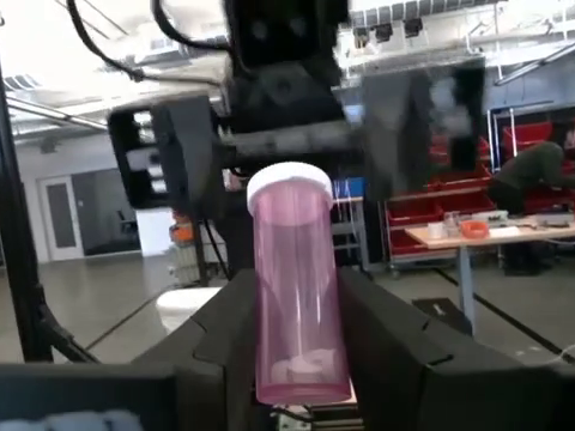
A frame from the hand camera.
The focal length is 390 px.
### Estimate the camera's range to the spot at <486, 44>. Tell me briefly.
Roughly 4.45 m.

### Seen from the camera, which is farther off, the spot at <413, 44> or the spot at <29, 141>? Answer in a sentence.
The spot at <29, 141> is the more distant one.

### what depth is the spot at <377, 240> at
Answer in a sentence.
The camera is 4.51 m from the spot at <377, 240>.

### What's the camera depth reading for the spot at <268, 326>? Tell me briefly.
Close to 0.10 m.

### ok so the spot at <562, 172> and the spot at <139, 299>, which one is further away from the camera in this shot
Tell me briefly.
Farther: the spot at <139, 299>

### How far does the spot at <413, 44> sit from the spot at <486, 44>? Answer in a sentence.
I'd say 0.90 m.

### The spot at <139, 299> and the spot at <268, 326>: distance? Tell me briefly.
~4.60 m

